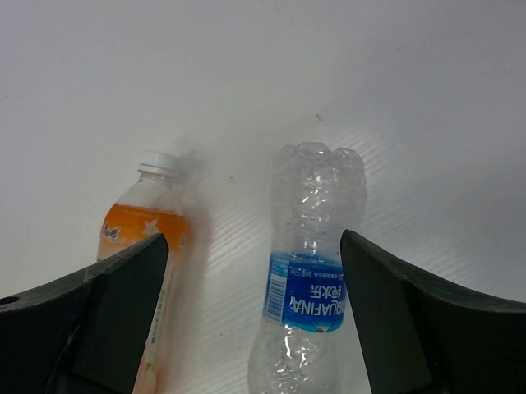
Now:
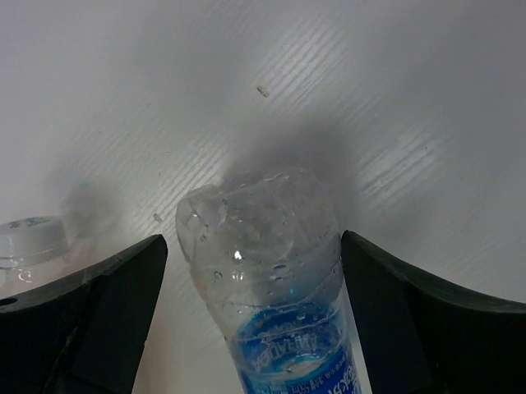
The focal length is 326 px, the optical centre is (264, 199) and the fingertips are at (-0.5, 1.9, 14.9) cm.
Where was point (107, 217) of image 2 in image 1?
[198, 174]
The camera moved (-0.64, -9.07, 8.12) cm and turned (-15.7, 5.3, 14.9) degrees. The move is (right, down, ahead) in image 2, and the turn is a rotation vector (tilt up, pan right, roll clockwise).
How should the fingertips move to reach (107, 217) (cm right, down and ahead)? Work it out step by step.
In image 1: (198, 174)
Lens distortion: small
Without the rotation = (198, 174) rotated by (15.7, -5.3, -14.9) degrees = (145, 103)
Disparity in y = 103 - 217 = -114 px
Pixels from centre = 103 - 199 = -96 px
Depth = (focal length × move down - pixels from centre × move ahead) / disparity = (326 × (-9.07) - (-96) × 8.12) / (-114) = (-2956.82 - (-779.52)) / (-114) = -2177.3 / (-114) = 19.1 cm
Right of the camera = (x - centre x) × depth / focal length = (107 - 264) × 19.1 / 326 = -9.2 cm
Down from the camera = (y - centre y) × depth / focal length = (217 - 199) × 19.1 / 326 = 1.1 cm
From the fingertips = (right, down, depth) - fingertips = (-9.2, 1.1, 19.1) - (-0.5, 1.9, 14.9) = (-8.7, -0.8, 4.2) cm
Would closing now pinch that exact spot? no
